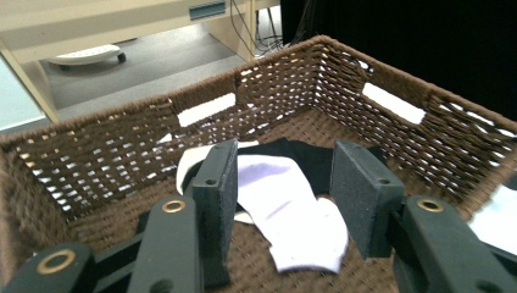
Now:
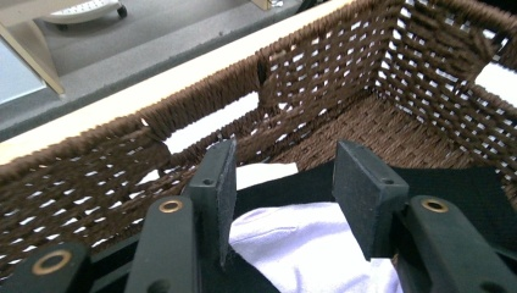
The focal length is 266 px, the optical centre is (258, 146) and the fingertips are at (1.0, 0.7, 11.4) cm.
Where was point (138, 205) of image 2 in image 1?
[156, 158]
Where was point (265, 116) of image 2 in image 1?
[238, 110]
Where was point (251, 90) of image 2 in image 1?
[230, 91]
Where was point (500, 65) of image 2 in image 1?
[371, 82]
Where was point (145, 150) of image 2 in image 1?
[167, 118]
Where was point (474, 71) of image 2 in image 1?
[361, 87]
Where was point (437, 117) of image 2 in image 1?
[350, 120]
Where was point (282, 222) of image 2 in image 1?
[245, 163]
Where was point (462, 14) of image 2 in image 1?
[350, 55]
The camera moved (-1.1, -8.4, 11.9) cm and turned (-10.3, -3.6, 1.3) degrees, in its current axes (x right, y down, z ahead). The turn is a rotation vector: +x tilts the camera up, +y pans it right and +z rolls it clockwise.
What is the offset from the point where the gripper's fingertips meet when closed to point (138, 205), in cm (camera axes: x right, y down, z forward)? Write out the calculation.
Match in image 1: (156, 158)
Lens distortion: small
With the camera's turn undone = (156, 158) rotated by (10.3, 3.6, -1.3) degrees = (174, 112)
Parallax in y = 112 - 205 = -93 px
Pixels from centre = 112 - 146 = -34 px
Depth = (focal length * move down - pixels from centre * move ahead) / parallax = (266 * (-8.4) - (-34) * 11.9) / (-93) = (-2234.4 - (-404.6)) / (-93) = -1829.8 / (-93) = 19.7 cm
Right of the camera ≈ -9.0 cm
Down from the camera ≈ 4.4 cm
Offset = (right, down, depth) - fingertips = (-9.0, 4.4, 19.7) - (1.0, 0.7, 11.4) = (-10.0, 3.7, 8.3) cm
Between the fingers? no
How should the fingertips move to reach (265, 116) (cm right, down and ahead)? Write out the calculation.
Match in image 1: (238, 110)
Lens distortion: small
With the camera's turn undone = (238, 110) rotated by (10.3, 3.6, -1.3) degrees = (253, 60)
Parallax in y = 60 - 116 = -56 px
Pixels from centre = 60 - 146 = -86 px
Depth = (focal length * move down - pixels from centre * move ahead) / parallax = (266 * (-8.4) - (-86) * 11.9) / (-56) = (-2234.4 - (-1023.4)) / (-56) = -1211 / (-56) = 21.6 cm
Right of the camera = (x - centre x) * depth / focal length = (265 - 258) * 21.6 / 266 = 0.6 cm
Down from the camera = (y - centre y) * depth / focal length = (116 - 146) * 21.6 / 266 = -2.4 cm
Offset = (right, down, depth) - fingertips = (0.6, -2.4, 21.6) - (1.0, 0.7, 11.4) = (-0.4, -3.1, 10.2) cm
Between the fingers? no
